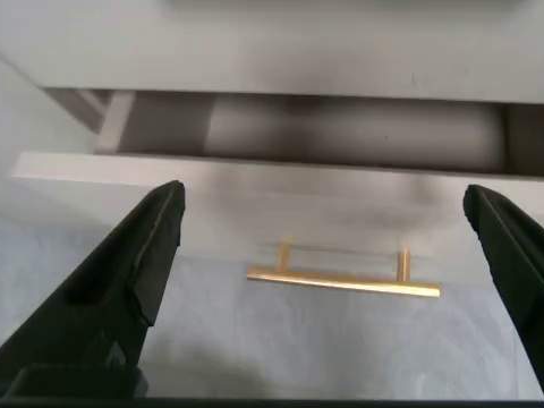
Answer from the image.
Please tell me the depth of the surface at (314,187) as seen from the camera. [cm]
Answer:
20.7 centimetres.
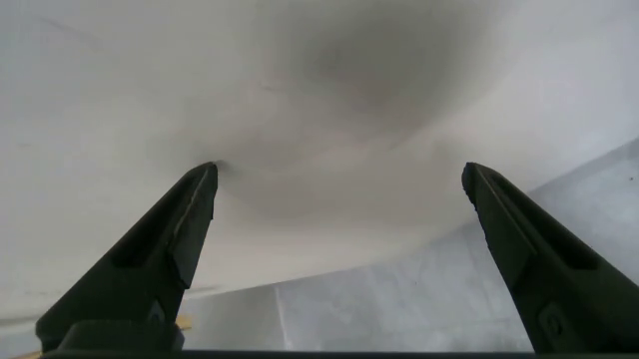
Please tell me the depth of the surface at (328,289) as seen from the camera. [cm]
Answer:
88.7 centimetres.
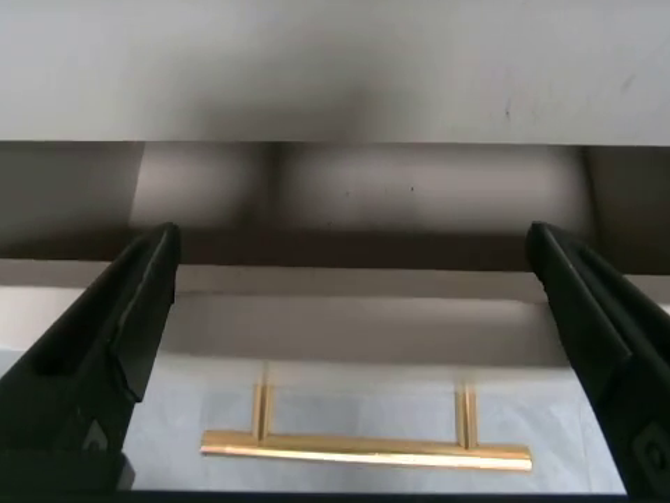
Please tell me the depth of the surface at (145,438) as seen from the camera. [cm]
Answer:
63.4 centimetres.
